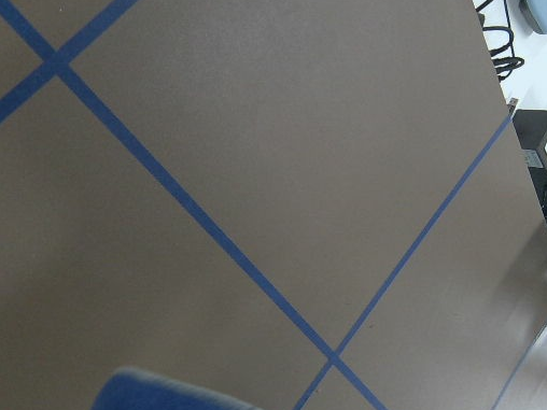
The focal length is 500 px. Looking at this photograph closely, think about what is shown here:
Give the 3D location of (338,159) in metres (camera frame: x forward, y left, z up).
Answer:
(0.493, -0.064, 0.045)

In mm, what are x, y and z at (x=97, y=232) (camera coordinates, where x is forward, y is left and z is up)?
(367, 127, -20)

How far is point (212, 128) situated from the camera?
40.6cm

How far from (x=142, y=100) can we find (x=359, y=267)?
29.1 cm

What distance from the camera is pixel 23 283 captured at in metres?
0.34

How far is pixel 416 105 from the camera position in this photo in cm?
54.6

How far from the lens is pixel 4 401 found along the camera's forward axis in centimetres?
34.9

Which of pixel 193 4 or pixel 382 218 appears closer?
pixel 193 4

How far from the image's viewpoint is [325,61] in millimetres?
461

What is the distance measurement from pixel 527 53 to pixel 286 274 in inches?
24.69

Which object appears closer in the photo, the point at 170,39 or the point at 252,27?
the point at 170,39

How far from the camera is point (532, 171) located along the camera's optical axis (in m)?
0.85

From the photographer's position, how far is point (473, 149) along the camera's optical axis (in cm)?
62.6

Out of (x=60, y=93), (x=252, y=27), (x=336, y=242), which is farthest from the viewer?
(x=336, y=242)

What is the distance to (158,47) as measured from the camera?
36.9 cm

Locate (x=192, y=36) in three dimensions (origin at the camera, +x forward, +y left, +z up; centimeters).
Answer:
(38.2, 6.1, 12.7)

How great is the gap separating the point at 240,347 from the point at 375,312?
0.18 metres

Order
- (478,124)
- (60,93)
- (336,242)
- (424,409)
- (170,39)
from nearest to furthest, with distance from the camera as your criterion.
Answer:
(60,93) → (170,39) → (336,242) → (478,124) → (424,409)

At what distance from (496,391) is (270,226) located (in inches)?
22.52

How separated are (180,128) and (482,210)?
454 mm

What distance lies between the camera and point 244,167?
1.413 ft

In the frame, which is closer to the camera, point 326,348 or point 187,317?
point 187,317

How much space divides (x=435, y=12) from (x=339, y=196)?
227 mm
